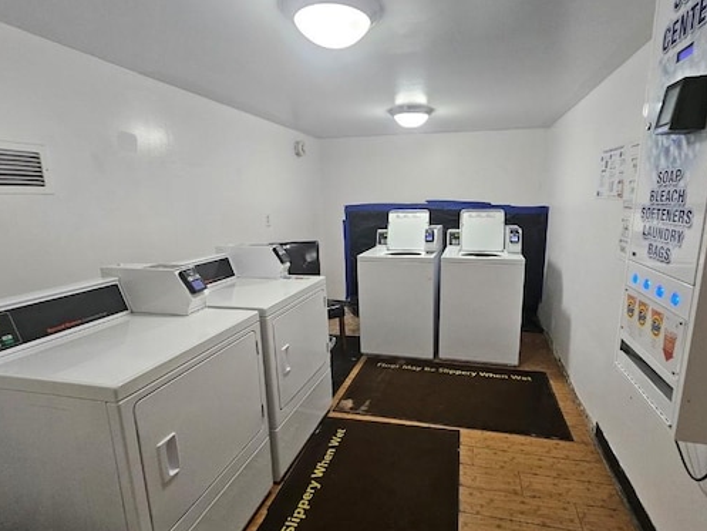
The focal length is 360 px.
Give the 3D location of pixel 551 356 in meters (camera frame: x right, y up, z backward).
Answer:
(1.77, -0.81, -3.04)

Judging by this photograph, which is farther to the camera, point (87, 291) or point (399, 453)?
point (399, 453)

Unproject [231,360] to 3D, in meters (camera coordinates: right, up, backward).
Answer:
(-0.47, -0.38, -1.51)

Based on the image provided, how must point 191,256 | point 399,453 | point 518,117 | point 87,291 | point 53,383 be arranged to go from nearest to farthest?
point 53,383 < point 87,291 < point 399,453 < point 191,256 < point 518,117

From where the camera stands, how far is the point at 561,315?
2.90 metres

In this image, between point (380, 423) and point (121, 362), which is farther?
point (380, 423)

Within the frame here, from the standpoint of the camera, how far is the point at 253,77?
2.22 meters

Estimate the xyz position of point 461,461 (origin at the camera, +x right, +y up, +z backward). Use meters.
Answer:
(0.59, -1.05, -1.88)

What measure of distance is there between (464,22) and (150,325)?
1749 mm

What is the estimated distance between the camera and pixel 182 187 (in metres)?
2.51

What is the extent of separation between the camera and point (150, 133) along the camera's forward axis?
2.27 metres

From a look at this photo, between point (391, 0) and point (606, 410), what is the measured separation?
218 cm

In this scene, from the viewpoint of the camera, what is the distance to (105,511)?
3.70ft

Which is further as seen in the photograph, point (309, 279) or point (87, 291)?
point (309, 279)

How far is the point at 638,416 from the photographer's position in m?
1.48

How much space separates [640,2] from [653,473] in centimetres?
181

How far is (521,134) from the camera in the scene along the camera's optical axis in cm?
387

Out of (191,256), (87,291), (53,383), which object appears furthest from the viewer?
(191,256)

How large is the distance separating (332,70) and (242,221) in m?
1.53

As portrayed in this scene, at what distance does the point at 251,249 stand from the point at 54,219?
0.91 metres

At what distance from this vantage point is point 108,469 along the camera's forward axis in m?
1.09

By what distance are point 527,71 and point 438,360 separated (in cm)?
224

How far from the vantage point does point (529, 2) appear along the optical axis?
1243 millimetres
